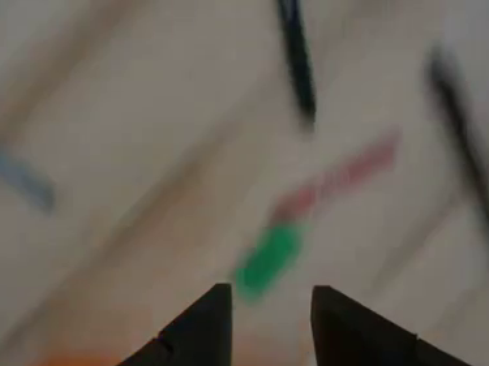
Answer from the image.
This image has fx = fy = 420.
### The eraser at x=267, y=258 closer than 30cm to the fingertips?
Yes.

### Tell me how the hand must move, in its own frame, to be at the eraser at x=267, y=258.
0.6cm right; 4.1cm down; 13.1cm forward.

